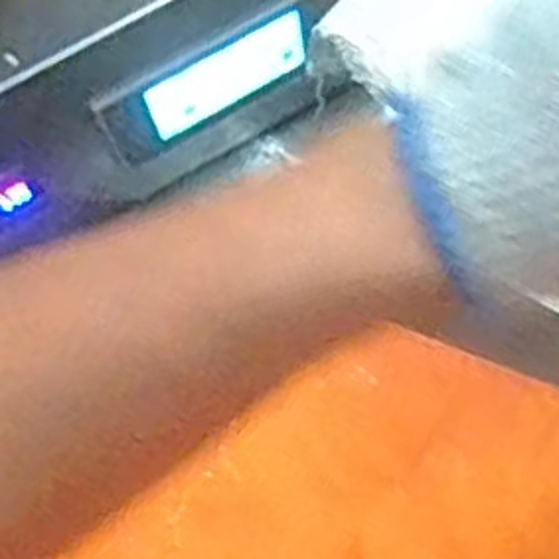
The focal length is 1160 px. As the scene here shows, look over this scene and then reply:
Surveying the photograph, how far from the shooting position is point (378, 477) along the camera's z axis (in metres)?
0.582

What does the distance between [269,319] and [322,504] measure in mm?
301

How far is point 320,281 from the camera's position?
289mm

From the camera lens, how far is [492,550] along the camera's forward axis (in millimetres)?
561

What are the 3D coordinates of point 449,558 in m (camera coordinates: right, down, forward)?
(0.082, 0.135, 0.561)

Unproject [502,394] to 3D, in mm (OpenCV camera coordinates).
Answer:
(114, 59, 589)

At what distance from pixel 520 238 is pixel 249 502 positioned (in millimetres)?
344

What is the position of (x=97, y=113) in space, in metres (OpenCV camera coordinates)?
(-0.107, -0.098, 0.691)

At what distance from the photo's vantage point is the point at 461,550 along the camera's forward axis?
56.3 cm

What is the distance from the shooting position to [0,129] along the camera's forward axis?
0.660 m

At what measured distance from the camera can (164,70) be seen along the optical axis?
0.702 metres

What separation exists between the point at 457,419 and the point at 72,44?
295 millimetres

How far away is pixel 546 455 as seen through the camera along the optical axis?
57.6 centimetres

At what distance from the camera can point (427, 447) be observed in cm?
58.9

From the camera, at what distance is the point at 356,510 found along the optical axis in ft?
1.882

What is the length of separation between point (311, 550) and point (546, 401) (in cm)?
14.0
